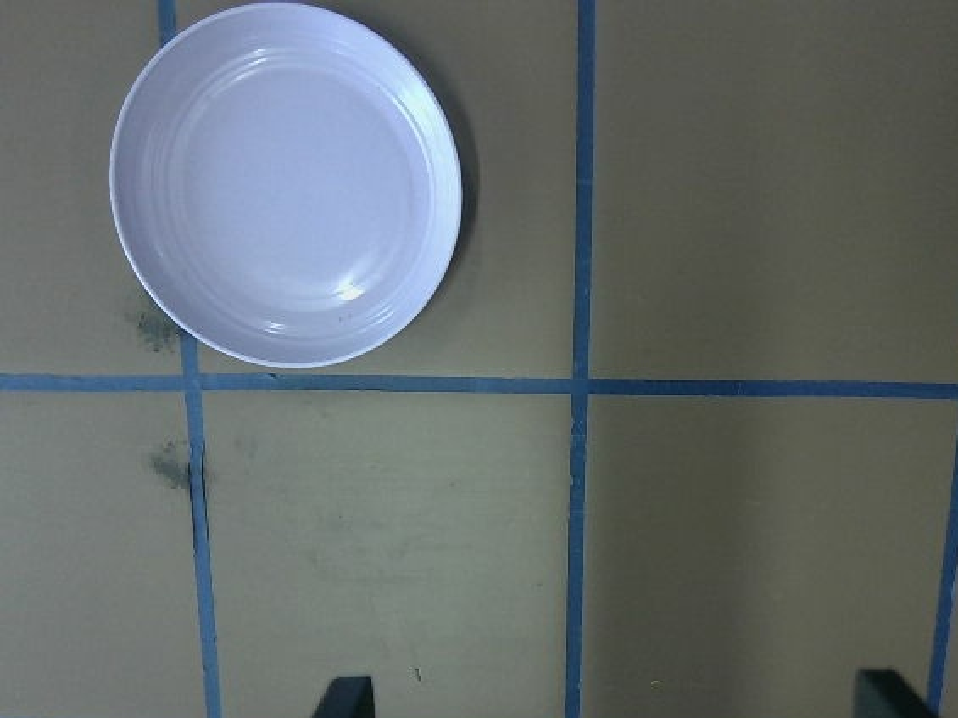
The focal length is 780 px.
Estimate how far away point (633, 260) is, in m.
0.467
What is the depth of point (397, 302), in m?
0.458
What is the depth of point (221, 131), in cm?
45.1
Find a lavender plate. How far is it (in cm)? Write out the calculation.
Pixel: (287, 185)
Opposite edges: (109, 185), (462, 185)
Apparent size = 462 - 109 = 353 px
Actual size ≈ 19.7 cm
Distance from the camera = focal length × actual size / apparent size = 780 × 19.7 / 353 = 43.5 cm
